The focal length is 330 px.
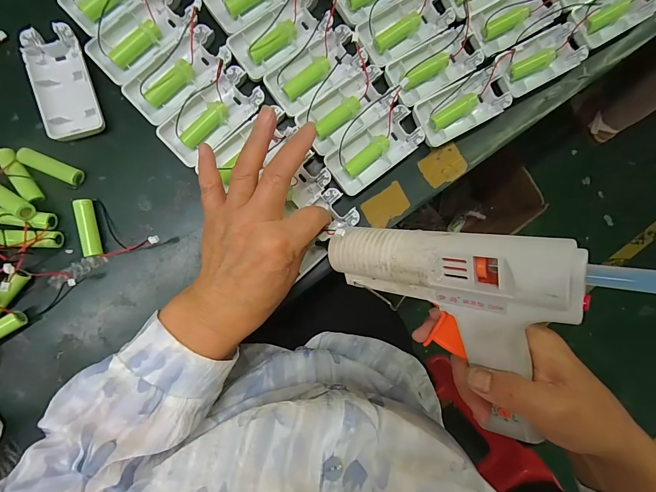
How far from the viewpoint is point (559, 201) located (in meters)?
1.097

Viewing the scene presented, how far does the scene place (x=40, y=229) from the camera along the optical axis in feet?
0.919

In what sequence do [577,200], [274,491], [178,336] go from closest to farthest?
1. [274,491]
2. [178,336]
3. [577,200]

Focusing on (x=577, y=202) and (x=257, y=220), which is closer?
(x=257, y=220)

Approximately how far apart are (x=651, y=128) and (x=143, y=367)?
1444mm

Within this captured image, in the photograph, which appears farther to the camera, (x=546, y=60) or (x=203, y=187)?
(x=546, y=60)

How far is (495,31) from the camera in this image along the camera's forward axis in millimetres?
324

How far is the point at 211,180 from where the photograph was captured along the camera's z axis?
25.3cm

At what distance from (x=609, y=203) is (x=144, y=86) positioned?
1.321 meters

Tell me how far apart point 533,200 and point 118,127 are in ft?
2.836

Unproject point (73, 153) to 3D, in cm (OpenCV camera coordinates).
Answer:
(-22.6, -8.2, 29.6)

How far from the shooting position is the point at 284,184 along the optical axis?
0.240 m

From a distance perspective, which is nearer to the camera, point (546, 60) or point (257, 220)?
point (257, 220)

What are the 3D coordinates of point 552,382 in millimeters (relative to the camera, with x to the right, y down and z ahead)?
(149, 91, 222)

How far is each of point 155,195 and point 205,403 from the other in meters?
0.186

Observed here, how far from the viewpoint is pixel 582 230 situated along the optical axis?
1092 millimetres

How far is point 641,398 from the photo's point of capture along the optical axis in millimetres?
1214

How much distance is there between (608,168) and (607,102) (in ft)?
0.686

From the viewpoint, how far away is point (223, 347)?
24.8 centimetres

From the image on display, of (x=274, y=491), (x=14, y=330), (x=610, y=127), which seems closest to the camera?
(x=274, y=491)

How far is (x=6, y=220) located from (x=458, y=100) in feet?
1.360

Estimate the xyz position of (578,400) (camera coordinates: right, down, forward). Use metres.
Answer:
(0.163, 0.100, 0.216)

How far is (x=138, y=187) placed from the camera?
30.5cm
